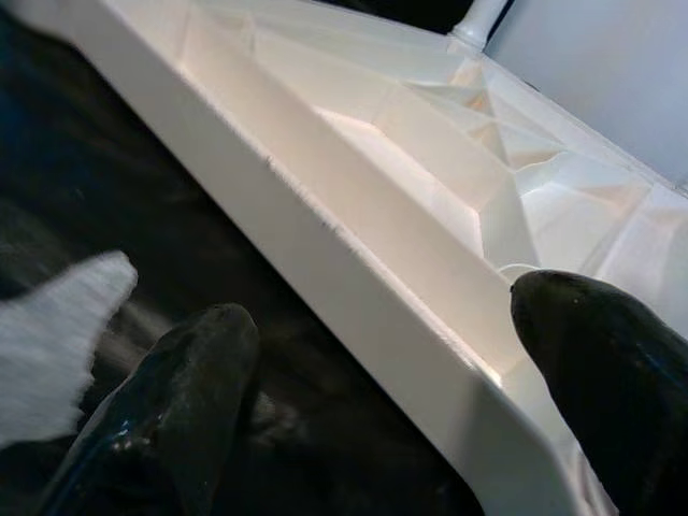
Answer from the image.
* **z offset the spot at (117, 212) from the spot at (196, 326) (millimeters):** 51
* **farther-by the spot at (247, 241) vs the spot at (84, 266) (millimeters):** 39
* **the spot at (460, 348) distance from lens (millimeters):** 110
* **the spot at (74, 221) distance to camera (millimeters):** 124
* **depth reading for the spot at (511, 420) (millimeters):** 98
